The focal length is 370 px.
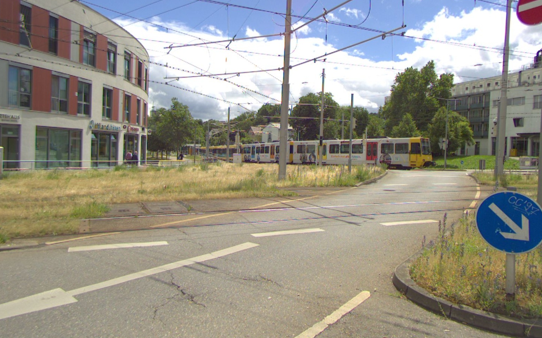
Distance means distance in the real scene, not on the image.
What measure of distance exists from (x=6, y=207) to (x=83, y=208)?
187 centimetres

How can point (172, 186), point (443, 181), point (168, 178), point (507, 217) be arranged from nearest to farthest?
point (507, 217), point (172, 186), point (168, 178), point (443, 181)

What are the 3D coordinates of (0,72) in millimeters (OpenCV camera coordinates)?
(-17090, -5849, 21952)

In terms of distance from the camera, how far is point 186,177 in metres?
16.8

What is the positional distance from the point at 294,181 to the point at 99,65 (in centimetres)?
2302

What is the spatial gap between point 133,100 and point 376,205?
33.2 metres

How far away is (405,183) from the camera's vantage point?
1740 centimetres

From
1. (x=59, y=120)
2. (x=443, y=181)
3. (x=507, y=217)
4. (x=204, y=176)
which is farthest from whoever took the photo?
(x=59, y=120)

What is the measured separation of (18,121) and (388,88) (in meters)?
71.9

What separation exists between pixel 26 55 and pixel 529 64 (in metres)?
87.6

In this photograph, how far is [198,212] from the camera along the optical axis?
8457mm

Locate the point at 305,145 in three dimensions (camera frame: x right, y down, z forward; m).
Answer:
(4.68, -3.07, 51.00)

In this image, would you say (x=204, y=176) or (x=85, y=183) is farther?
(x=204, y=176)

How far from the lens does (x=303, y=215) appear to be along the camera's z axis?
335 inches

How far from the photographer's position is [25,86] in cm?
2373

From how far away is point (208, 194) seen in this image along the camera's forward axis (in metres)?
11.7

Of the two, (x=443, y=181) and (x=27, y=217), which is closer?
(x=27, y=217)

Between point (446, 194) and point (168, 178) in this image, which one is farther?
point (168, 178)

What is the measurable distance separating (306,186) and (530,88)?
226 ft

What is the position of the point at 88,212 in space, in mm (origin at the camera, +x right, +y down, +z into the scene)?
(-4090, 950, 8071)

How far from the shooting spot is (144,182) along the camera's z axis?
1433cm

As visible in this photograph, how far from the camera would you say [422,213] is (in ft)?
30.1

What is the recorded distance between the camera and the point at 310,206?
9.86 m
